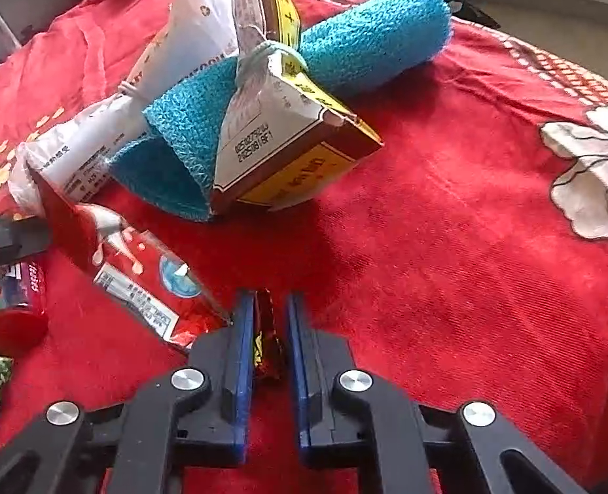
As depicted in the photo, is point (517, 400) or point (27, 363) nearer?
point (517, 400)

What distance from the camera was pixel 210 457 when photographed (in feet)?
0.22

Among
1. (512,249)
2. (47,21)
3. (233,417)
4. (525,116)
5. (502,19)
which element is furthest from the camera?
(502,19)

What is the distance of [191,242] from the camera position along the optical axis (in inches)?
6.19

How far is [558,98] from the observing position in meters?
0.14

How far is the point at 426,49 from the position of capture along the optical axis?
0.16 meters

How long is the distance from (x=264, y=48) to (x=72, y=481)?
0.14 m

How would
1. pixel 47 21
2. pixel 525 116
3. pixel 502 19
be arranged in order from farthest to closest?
pixel 502 19, pixel 47 21, pixel 525 116

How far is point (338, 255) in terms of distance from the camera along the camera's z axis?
0.441 ft

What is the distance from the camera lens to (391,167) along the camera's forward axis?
14.7 centimetres

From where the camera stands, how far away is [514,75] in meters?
0.16

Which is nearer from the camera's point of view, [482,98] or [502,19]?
[482,98]

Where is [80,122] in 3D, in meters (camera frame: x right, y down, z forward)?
(-0.117, -0.063, 0.179)

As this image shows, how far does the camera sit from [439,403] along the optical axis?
100mm

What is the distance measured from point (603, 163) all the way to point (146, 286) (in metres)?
0.17

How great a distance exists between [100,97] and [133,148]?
0.15 metres

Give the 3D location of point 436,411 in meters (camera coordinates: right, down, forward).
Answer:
(0.029, 0.036, 0.078)

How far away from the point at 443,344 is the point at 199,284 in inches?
2.94

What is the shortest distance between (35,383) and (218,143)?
13.0 cm

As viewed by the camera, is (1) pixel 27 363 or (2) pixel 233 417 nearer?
(2) pixel 233 417

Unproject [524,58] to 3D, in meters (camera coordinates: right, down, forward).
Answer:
(0.118, -0.093, 0.169)

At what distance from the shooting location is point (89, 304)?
0.15 meters

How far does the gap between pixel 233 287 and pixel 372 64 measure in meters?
0.11
